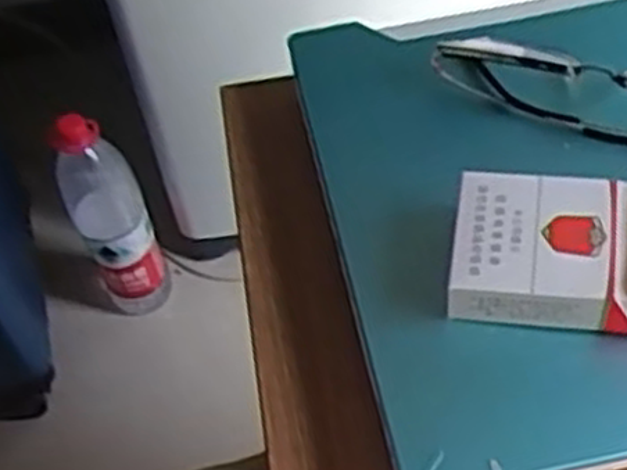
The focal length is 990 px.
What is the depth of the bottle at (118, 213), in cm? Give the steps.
Edges: (66, 113), (150, 311)
Actual size ~ 27.1 cm
Size in the image = sqrt((150 - 66)**2 + (311 - 113)**2) = 215 px
Depth = focal length * actual size / size in the image = 990 * 27.1 / 215 = 124.8 cm
